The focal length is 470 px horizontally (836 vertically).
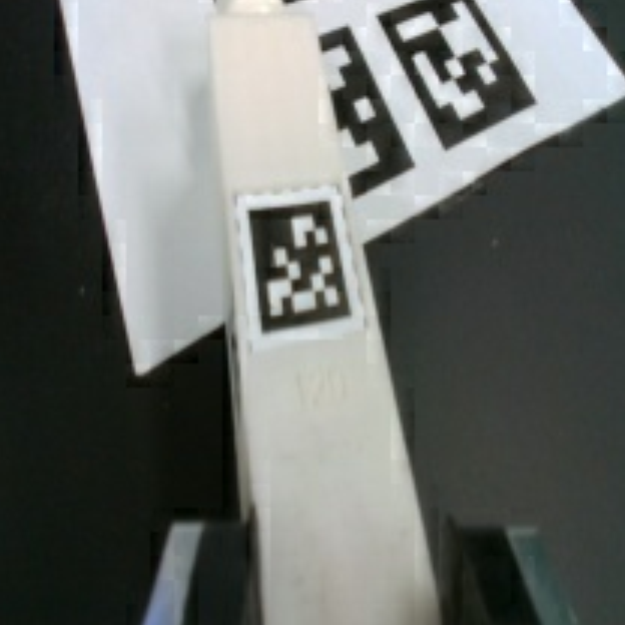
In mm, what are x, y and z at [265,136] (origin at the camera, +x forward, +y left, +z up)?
(108, 11, 23)

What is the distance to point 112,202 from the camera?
0.143 meters

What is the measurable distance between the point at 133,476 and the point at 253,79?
61mm

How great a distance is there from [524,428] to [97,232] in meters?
0.126

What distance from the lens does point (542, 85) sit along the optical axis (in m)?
0.193

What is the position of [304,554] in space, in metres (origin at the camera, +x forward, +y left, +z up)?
(0.080, 0.001, -0.023)

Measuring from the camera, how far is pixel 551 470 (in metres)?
0.130

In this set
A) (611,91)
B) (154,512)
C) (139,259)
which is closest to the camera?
(154,512)

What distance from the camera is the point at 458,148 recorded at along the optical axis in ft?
0.566

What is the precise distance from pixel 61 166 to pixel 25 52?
0.035 m

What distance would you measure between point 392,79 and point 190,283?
92mm

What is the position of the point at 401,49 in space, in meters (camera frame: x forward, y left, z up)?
(0.189, -0.035, 0.059)

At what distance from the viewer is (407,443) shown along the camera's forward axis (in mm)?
127

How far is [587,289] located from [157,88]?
5.87 inches

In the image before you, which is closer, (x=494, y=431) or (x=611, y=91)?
(x=494, y=431)

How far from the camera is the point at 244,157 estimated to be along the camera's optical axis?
10.5cm

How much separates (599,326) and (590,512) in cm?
4.1

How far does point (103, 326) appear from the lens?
128 mm

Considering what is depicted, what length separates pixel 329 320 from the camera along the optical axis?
0.094m

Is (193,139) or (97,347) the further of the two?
(193,139)

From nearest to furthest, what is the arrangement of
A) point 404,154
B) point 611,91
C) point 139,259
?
1. point 139,259
2. point 404,154
3. point 611,91

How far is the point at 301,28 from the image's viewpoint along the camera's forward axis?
4.81 inches
